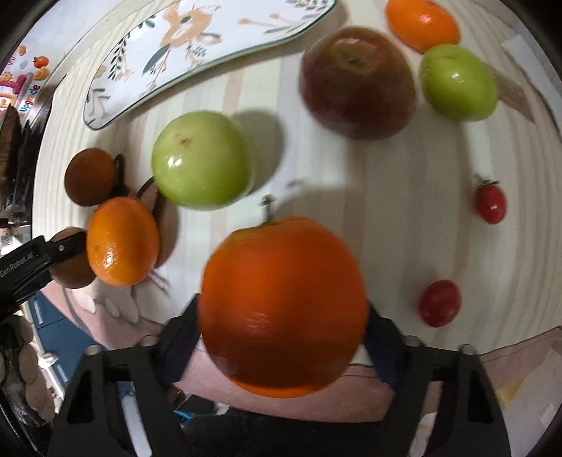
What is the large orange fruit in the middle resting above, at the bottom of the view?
It is directly above the black gripper fingers.

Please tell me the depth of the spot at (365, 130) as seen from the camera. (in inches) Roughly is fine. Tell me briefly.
4 in or so.

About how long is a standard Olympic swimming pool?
An Olympic swimming pool is 50 metres long.

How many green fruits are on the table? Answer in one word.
Two

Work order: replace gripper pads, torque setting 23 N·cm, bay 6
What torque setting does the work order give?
23 N·cm

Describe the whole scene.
Several artificial-looking fruits in orange, green, brown and red are spread over a pale striped surface. A white plate with a printed animal and leaf design sits near the top. Black robotic parts reach in from the left and the bottom edge.

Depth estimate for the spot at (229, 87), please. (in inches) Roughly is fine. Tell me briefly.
About 5 in from the camera.

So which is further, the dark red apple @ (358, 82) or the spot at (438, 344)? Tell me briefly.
The spot at (438, 344) is more distant.

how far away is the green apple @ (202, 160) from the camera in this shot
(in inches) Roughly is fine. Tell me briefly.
3 in or so.

